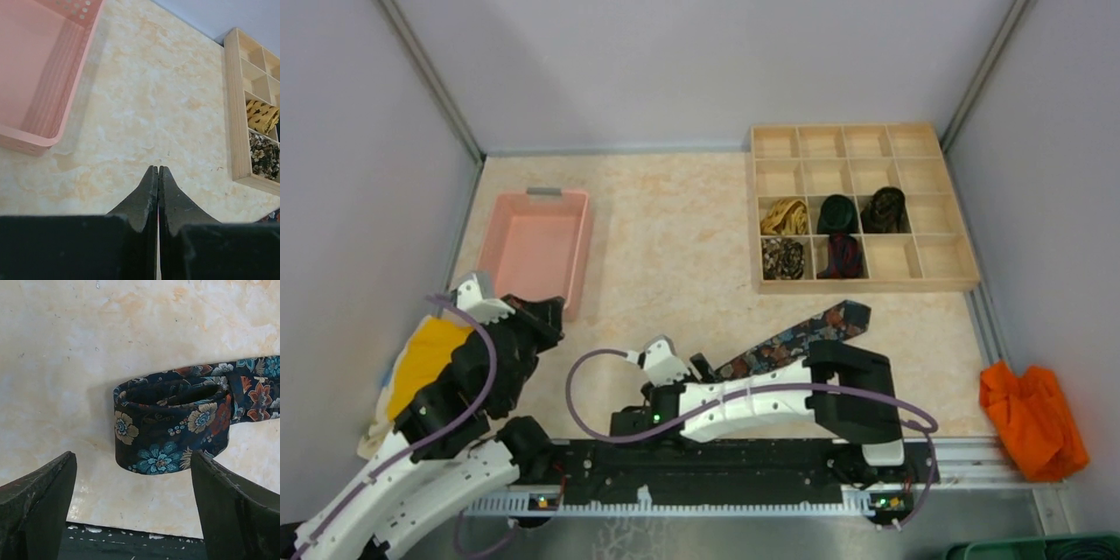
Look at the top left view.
Q1. Please estimate the fingertips' distance from the bin seen at <76, 75>.
[A] 4.2 inches
[B] 9.2 inches
[C] 1.9 inches
[D] 20.1 inches
A1. [B] 9.2 inches

